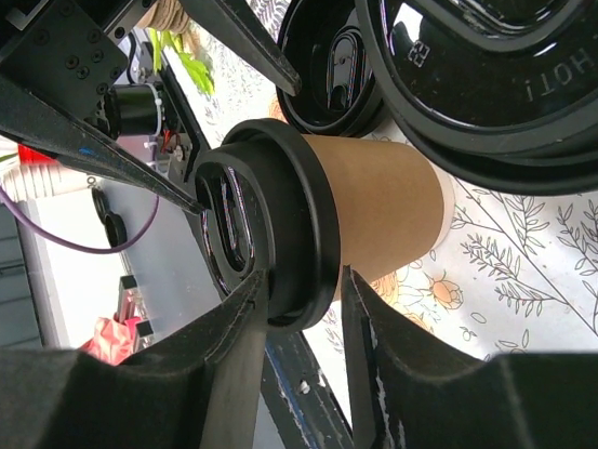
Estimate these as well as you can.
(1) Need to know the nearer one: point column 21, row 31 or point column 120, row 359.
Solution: point column 21, row 31
